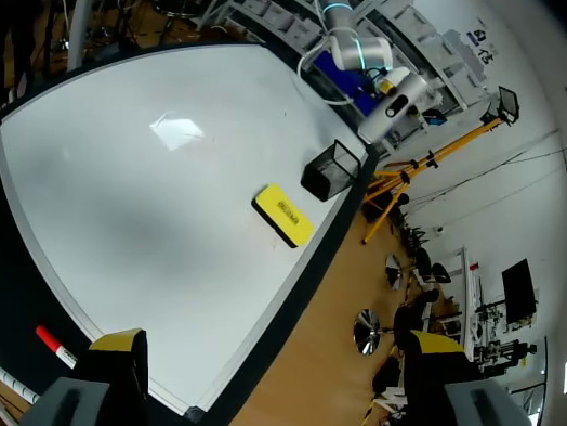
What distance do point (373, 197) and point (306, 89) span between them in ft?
5.528

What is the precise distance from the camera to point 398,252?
2328 millimetres

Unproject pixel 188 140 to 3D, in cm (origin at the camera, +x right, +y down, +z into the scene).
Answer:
(-15.9, -12.6, 35.2)

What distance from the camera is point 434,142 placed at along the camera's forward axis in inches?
75.75

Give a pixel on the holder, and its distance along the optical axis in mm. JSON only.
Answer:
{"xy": [332, 170], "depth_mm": 423}

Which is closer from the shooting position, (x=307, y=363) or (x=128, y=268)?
(x=128, y=268)

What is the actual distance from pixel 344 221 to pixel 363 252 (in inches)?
59.22

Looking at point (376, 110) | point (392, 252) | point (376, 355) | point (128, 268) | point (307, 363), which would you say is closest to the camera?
point (128, 268)

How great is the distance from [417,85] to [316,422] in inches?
65.01

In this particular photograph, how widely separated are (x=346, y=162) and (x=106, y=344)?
0.477 m

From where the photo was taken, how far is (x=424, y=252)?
1.825 metres

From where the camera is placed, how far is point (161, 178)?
0.297m

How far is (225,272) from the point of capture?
29.8 cm

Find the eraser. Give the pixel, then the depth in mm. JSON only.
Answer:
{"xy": [284, 215], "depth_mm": 369}

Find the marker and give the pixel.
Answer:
(52,345)

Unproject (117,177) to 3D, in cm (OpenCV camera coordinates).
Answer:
(-22.9, -5.6, 25.5)

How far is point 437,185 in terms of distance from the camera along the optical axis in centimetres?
222.3

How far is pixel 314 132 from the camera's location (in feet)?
1.971

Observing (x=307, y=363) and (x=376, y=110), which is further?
(x=307, y=363)

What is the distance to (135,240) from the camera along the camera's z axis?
242 millimetres
